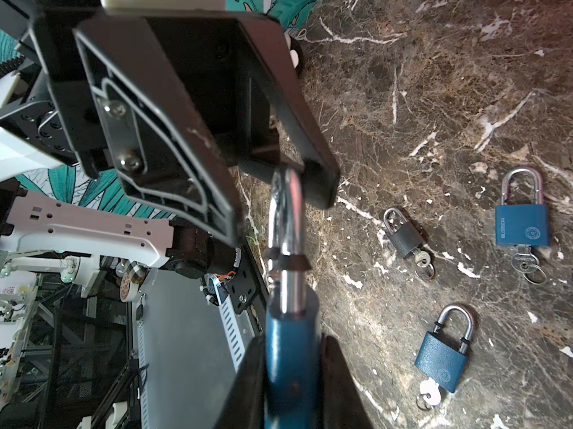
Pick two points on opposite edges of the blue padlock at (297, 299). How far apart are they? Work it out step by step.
Actual size ≈ 1.3 cm
Endpoints: (270, 299), (318, 300)
Size in the image = √((318 − 270)² + (300 − 299)²) = 48 px
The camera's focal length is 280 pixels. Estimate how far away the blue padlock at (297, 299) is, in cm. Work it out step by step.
Distance from the camera = focal length × actual size ÷ size in the image = 280 × 1.3 ÷ 48 = 7.6 cm
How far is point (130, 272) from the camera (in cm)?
87.9
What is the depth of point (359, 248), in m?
0.378
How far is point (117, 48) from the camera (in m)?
0.088
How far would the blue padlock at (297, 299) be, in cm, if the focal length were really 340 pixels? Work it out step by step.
Distance from the camera = focal length × actual size ÷ size in the image = 340 × 1.3 ÷ 48 = 9.2 cm
